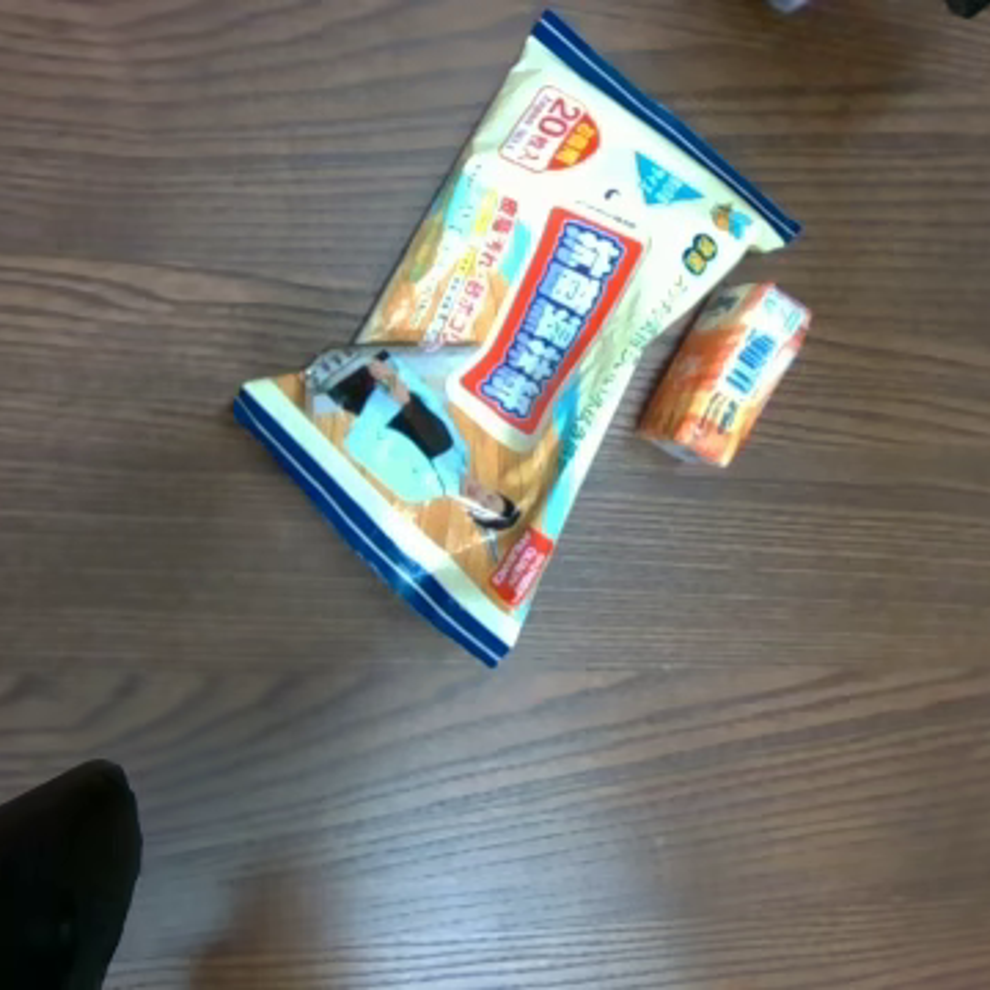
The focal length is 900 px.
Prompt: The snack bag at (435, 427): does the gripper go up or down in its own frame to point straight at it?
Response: down

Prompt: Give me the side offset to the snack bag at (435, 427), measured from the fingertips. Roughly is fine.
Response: 6 centimeters to the left

